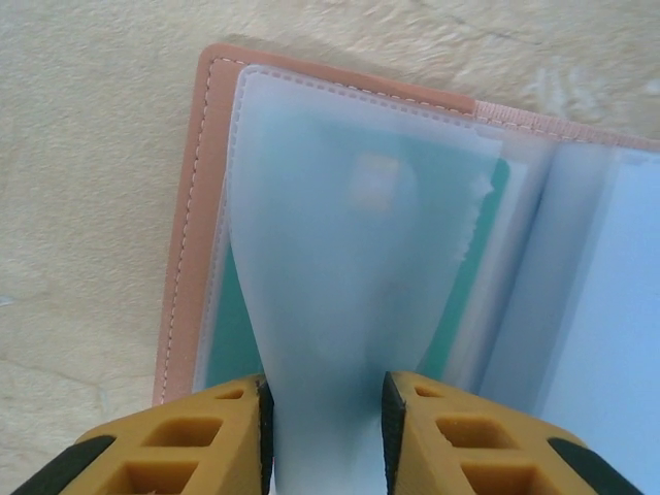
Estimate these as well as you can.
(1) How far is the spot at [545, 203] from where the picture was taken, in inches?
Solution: 3.5
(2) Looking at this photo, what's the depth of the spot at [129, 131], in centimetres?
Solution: 9.6
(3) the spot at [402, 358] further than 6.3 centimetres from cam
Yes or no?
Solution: yes
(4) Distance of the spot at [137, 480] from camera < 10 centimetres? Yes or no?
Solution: yes
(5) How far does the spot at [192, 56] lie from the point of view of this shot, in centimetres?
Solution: 9.1
